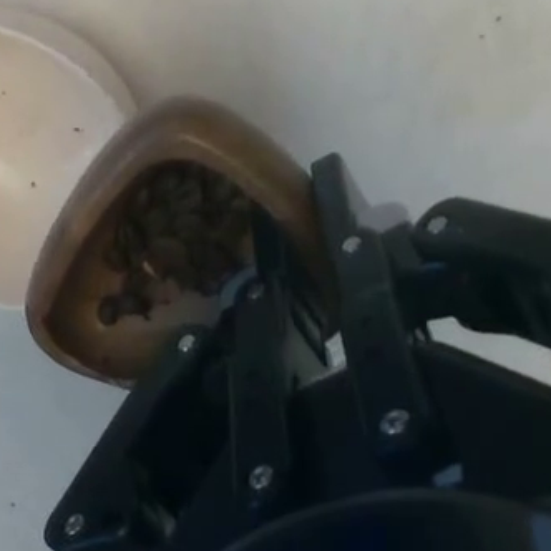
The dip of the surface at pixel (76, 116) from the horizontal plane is 4 degrees.
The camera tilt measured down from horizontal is 54 degrees.
